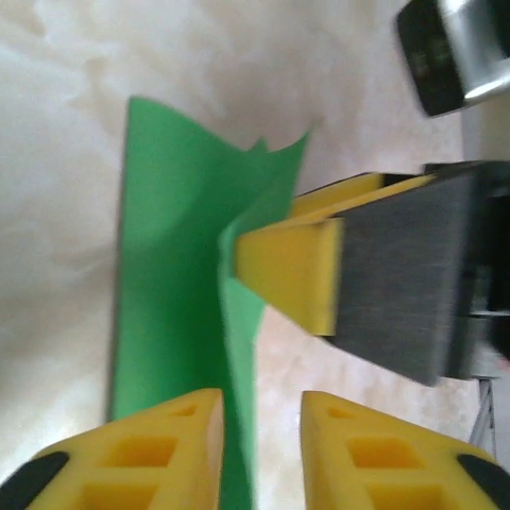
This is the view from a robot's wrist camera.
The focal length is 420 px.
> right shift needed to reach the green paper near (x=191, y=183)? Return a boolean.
False
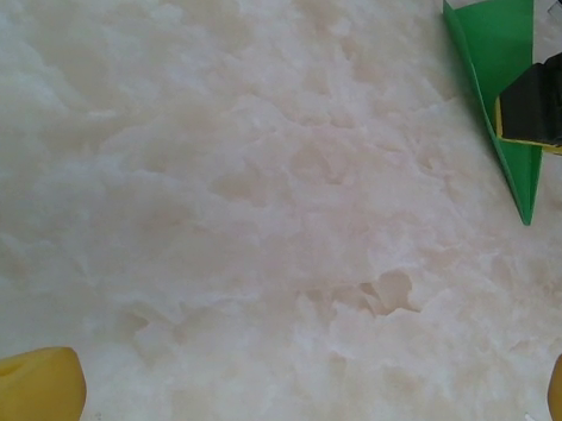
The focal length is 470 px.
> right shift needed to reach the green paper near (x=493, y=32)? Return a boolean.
True
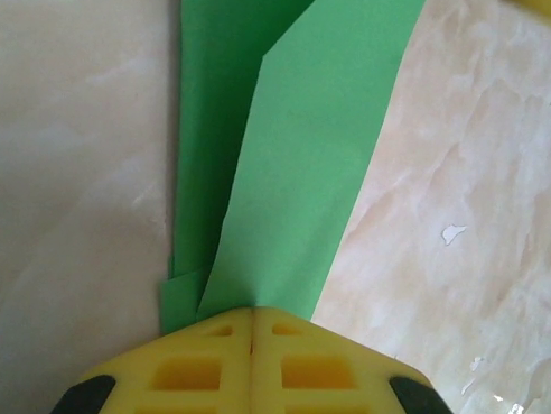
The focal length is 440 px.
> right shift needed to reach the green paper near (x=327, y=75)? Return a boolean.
True
